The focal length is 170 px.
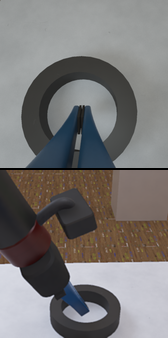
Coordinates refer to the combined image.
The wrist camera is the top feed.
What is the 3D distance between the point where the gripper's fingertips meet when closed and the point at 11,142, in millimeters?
85

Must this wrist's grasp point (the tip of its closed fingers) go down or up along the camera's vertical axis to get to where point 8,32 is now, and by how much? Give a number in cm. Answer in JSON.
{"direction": "up", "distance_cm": 9.6}

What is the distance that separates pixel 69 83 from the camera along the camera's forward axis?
0.660 ft

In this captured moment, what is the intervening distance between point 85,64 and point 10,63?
100 mm

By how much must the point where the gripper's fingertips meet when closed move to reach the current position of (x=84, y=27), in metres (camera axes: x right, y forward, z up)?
(0.003, 0.048, 0.100)

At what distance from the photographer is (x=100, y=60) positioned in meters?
0.178

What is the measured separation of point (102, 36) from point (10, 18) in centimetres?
12.8

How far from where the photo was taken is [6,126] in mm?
196

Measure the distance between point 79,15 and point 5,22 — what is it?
0.332ft

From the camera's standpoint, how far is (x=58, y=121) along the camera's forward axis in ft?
0.623

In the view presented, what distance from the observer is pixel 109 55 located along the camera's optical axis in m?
0.204

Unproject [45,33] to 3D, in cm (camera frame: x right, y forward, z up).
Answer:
(-4.9, 22.6, 6.4)

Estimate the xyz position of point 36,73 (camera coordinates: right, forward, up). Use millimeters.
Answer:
(-57, 210, 12)

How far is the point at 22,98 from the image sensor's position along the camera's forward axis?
203 millimetres

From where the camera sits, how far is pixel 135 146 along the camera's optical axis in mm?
171

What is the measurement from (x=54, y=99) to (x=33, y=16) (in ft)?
0.392

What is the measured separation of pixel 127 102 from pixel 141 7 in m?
0.132

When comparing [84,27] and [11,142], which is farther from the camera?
[84,27]

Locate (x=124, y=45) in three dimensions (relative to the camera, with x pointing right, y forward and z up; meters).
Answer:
(0.049, 0.206, 0.046)

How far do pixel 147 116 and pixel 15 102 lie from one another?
0.147 metres

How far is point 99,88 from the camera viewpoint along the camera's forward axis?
0.637 feet

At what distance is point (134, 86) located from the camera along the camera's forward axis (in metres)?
0.189
